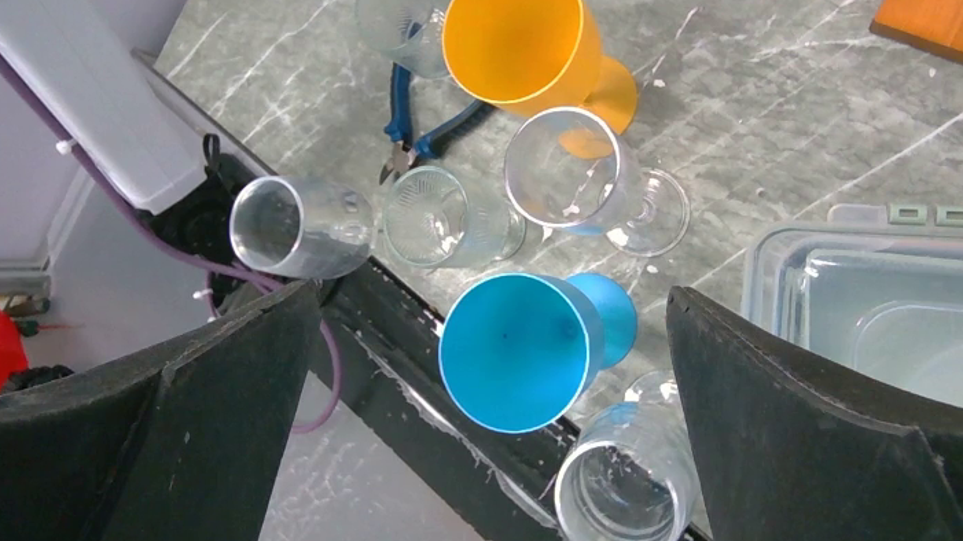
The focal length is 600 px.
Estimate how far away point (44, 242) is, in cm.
72.6
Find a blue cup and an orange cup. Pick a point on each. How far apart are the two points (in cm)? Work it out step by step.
Blue cup: at (539, 330), depth ≈ 40.1 cm
Orange cup: at (528, 62), depth ≈ 39.8 cm
Offset in the image plane ≈ 17.9 cm
Depth offset = 40.1 - 39.8 = 0.3 cm
Straight-line distance = √(offset in the image plane² + depth offset²) = √(17.9² + 0.3²) = 17.9 cm
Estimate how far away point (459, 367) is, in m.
0.33
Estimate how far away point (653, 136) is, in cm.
45.7
